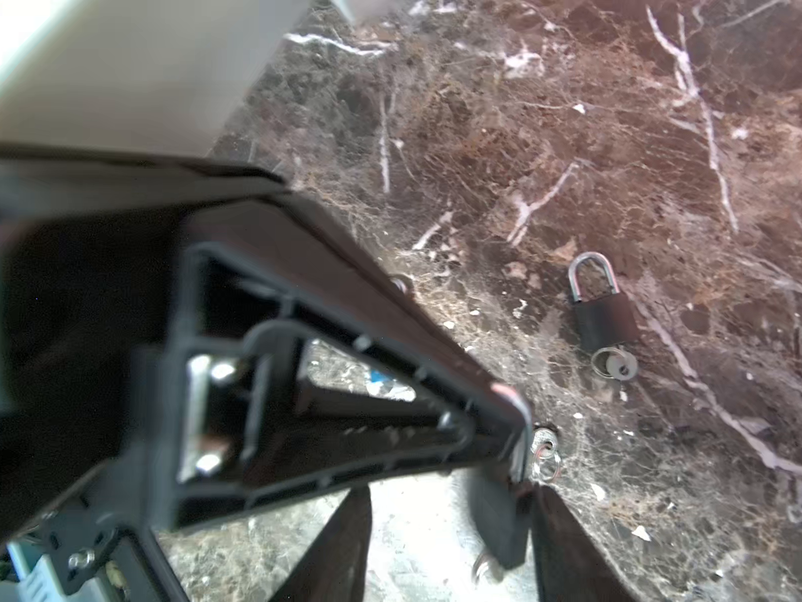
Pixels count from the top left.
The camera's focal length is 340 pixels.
If the photo were rotated 180 degrees, which side would the shackle end up on, left or right?
left
If this photo were rotated 90 degrees clockwise, would the shackle end up nearer the bottom or top?
bottom
Of the right or left border of the picture, which does the dark padlock sit nearer to?
right
